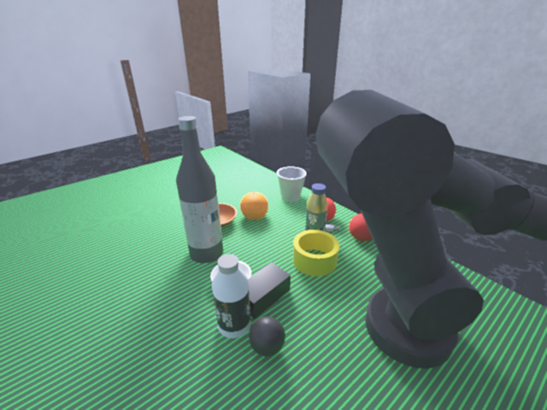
[request] what depth is the ball at pixel (267, 336) at
No need to be exact.
[reply] Around 44 cm.
[request] Tell me the distance from the viewpoint to the point at (362, 203). No need to be exact.
[reply] The point at (362, 203) sits about 29 cm away.
[request] The bottle at pixel (198, 197) is how far from the camera? No need to be exact.
[reply] Roughly 57 cm from the viewpoint.
[request] Distance, the bottle at pixel (198, 197) to the ball at pixel (267, 336)? No need to be exact.
[reply] The distance is about 28 cm.
[request] Which one's nearer, the point at (56, 236) or the point at (428, 366)?
[reply] The point at (428, 366) is nearer.
